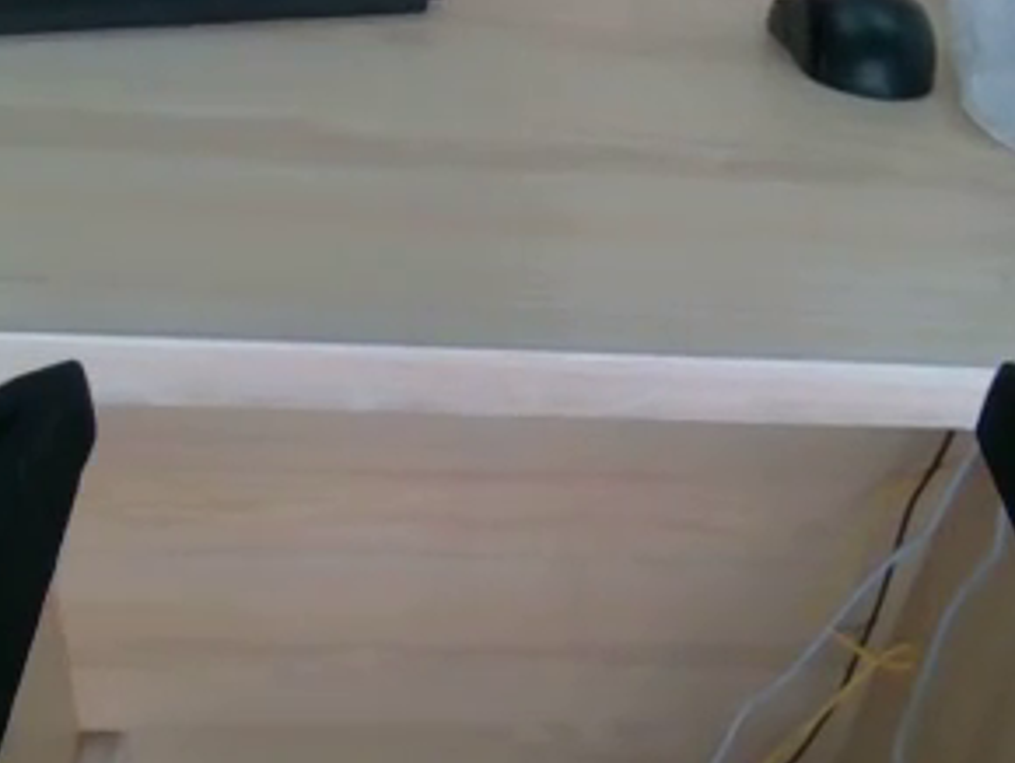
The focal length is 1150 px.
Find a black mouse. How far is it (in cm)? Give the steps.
Position in the image: (855, 33)
Edge pixels: (767, 21), (932, 49)
Span in pixels = √((932 - 767)² + (49 - 21)²) = 167 px
Physical span ≈ 6.7 cm
Distance = focal length × physical span / span in pixels = 1150 × 6.7 / 167 = 46.1 cm
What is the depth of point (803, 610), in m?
0.985
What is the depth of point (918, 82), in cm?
42.6
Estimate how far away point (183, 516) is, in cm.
89.2
